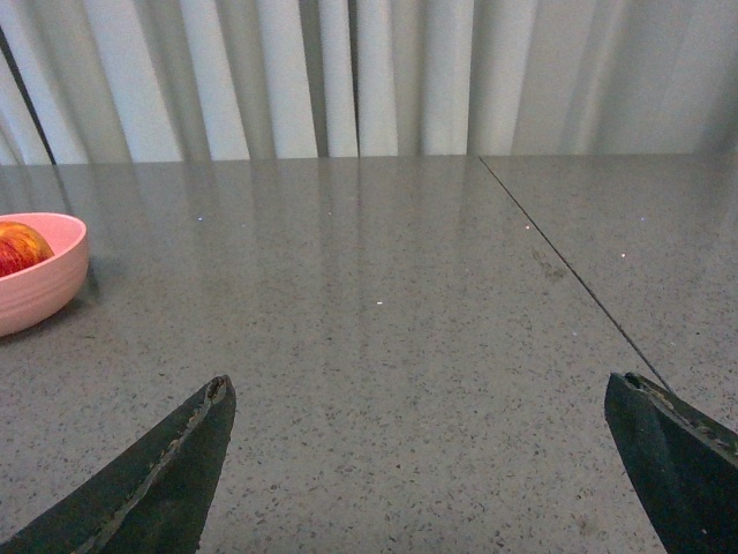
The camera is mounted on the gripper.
Operator: Can the camera see the bowl right now? Return JSON.
Robot: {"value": true}
Operator: Not the pixel distance, the real one: how far is the spot at (341, 262) from the apple at (17, 245)? Answer in inches. Roughly is fine. Return JSON.
Robot: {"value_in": 10}
Operator: Let me know the depth of the spot at (518, 246). Answer in inches. Roughly is fine. Return JSON.
Robot: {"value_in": 17}
